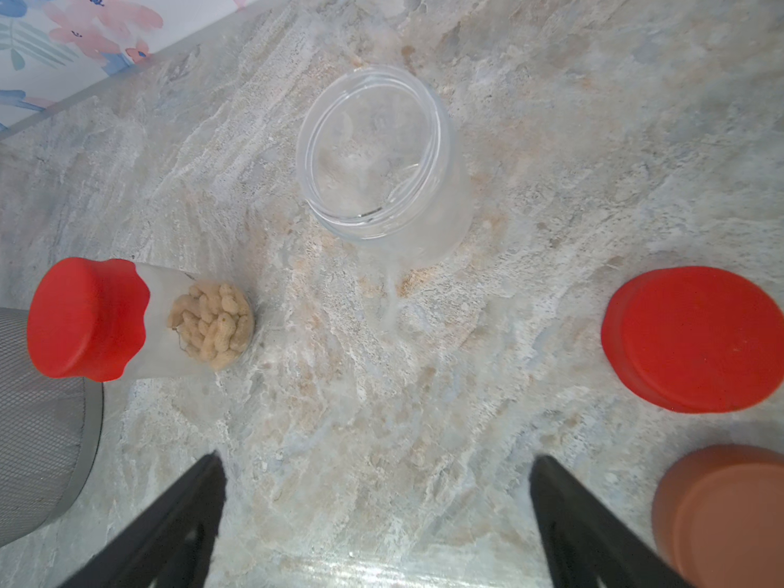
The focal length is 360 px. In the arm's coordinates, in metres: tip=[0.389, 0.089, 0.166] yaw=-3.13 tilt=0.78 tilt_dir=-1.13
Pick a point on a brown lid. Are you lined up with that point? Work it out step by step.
Brown lid: pixel (775, 515)
Where the gripper would land if it went straight down: (471, 408)
Offset right in the image ≈ 0.134 m
Offset up in the image ≈ -0.033 m
Image right, in the arm's axes = (cos(yaw), sin(yaw)) = (cos(-3.13), sin(-3.13)) = (-1.000, -0.012)
Image up, in the arm's axes = (-sin(yaw), cos(yaw)) = (0.012, -1.000)
Move = offset right * image right + offset up * image up = 0.134 * (-1.000, -0.012) + (-0.033) * (0.012, -1.000) = (-0.134, 0.031) m
Target = tip + move = (0.389, 0.089) + (-0.134, 0.031) = (0.255, 0.120) m
Distance to move = sqrt((-0.134)^2 + 0.031^2) = 0.138 m
Lined up (within 0.02 m)? 0.138 >= 0.02, so no
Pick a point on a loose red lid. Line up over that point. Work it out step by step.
Loose red lid: pixel (698, 338)
Where the gripper would land if it went straight down: (471, 408)
Offset right in the image ≈ 0.114 m
Offset up in the image ≈ 0.039 m
Image right, in the arm's axes = (cos(yaw), sin(yaw)) = (cos(-3.13), sin(-3.13)) = (-1.000, -0.012)
Image up, in the arm's axes = (-sin(yaw), cos(yaw)) = (0.012, -1.000)
Move = offset right * image right + offset up * image up = 0.114 * (-1.000, -0.012) + 0.039 * (0.012, -1.000) = (-0.114, -0.040) m
Target = tip + move = (0.389, 0.089) + (-0.114, -0.040) = (0.275, 0.049) m
Distance to move = sqrt((-0.114)^2 + (-0.040)^2) = 0.121 m
Lined up to begin with (within 0.02 m)? 0.121 >= 0.02, so no
